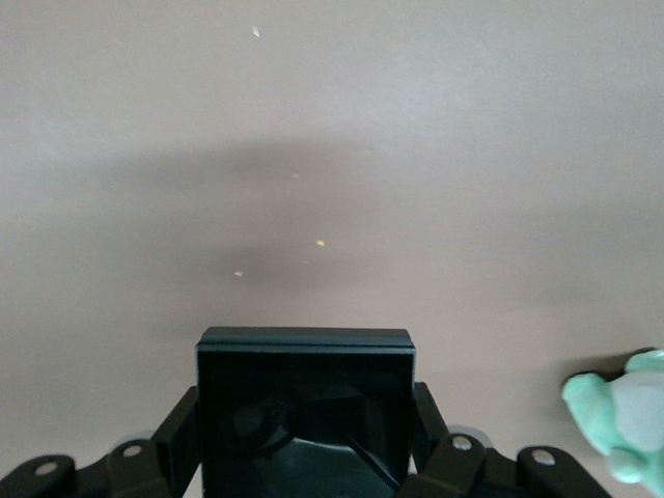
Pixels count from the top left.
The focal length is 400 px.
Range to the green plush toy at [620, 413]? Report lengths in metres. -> Maybe 0.334 metres.
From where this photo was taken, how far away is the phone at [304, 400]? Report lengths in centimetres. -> Depth: 13.4 centimetres.
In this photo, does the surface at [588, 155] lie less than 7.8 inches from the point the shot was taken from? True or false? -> False.
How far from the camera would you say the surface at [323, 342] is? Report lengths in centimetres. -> It's about 13.3 centimetres away.
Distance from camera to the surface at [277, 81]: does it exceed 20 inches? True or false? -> False.
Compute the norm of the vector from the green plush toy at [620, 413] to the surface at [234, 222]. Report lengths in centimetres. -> approx 36.7 centimetres
